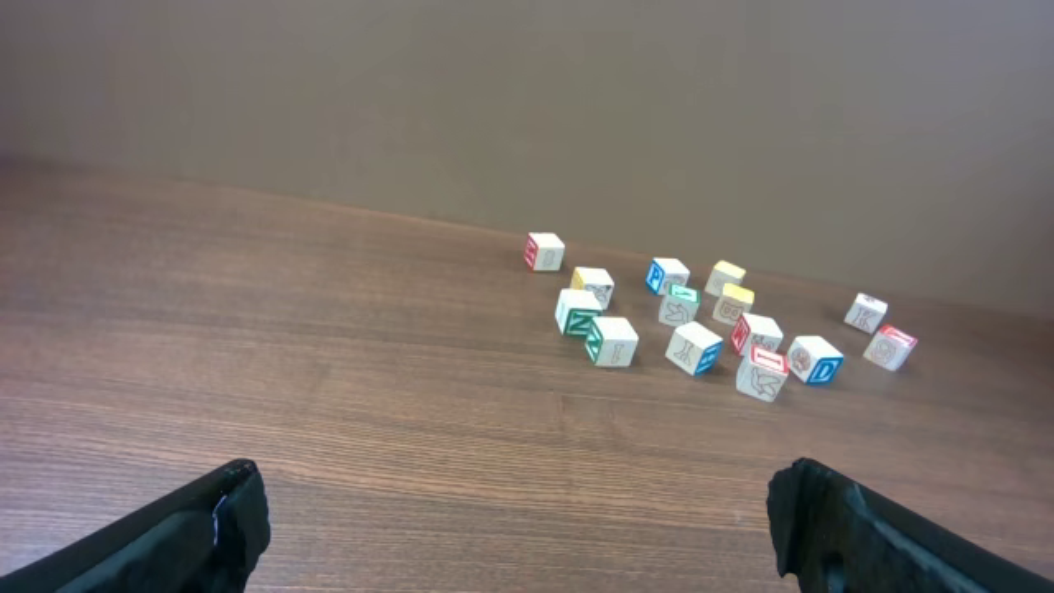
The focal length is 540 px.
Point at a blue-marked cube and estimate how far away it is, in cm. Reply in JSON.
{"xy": [667, 272], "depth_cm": 54.5}
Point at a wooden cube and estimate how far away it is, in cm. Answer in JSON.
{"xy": [763, 368], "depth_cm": 42.2}
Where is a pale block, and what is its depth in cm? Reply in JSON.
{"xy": [613, 338], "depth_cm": 41.7}
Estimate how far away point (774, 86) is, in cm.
55.7
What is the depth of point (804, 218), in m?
0.635
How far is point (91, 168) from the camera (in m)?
0.563
